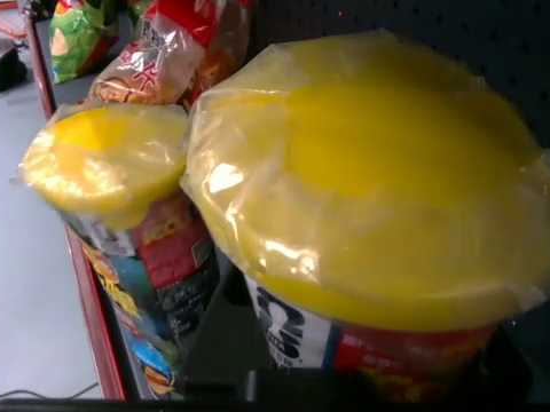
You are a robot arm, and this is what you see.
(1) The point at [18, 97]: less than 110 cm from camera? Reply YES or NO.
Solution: NO
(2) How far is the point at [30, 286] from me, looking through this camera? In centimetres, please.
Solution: 142.2 cm from the camera.
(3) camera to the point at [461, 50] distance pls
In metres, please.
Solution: It's roughly 0.281 m from the lens.
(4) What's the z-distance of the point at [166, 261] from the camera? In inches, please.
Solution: Looks like 6.8 in.
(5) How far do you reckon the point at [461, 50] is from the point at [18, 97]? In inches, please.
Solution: Somewhere around 112.3 in.
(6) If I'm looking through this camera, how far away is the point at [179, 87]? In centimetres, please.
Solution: 53.2 cm, roughly.
